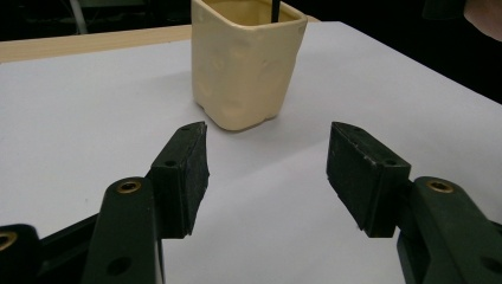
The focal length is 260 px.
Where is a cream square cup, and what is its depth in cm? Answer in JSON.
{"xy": [244, 46], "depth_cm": 19.5}
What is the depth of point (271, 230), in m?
0.197
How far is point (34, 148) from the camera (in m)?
0.219
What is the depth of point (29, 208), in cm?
18.2
